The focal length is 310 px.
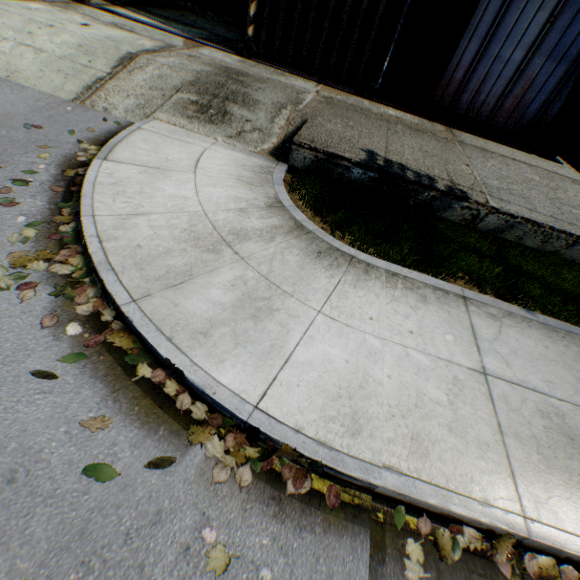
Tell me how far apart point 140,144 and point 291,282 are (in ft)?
12.9

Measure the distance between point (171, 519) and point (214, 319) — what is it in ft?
5.28

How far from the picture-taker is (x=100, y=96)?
663 cm

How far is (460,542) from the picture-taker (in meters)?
2.34

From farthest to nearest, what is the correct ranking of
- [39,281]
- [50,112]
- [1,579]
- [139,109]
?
[139,109] > [50,112] > [39,281] > [1,579]

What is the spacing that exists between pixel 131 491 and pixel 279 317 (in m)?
1.89

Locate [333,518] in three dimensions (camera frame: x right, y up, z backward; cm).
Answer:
(33, -171, -228)

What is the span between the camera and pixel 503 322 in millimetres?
4144

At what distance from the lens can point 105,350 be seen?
9.16 feet

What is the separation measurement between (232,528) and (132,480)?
0.79m

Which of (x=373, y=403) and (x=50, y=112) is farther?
(x=50, y=112)

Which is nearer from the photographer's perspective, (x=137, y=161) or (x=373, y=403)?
(x=373, y=403)

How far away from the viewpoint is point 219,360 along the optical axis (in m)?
2.76

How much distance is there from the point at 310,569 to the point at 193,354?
1786 millimetres

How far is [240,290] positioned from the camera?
3.43m

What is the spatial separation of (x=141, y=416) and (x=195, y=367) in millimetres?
546

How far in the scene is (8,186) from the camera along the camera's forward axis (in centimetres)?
405

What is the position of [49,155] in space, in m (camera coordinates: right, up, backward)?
(-3.78, 2.11, -4.80)

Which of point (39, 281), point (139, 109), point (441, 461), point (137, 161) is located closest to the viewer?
point (441, 461)

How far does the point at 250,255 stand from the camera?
3907mm

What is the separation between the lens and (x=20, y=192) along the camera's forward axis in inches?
159

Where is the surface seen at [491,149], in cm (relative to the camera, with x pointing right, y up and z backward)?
(608, 424, -926)

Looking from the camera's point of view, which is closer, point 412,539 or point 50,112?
point 412,539
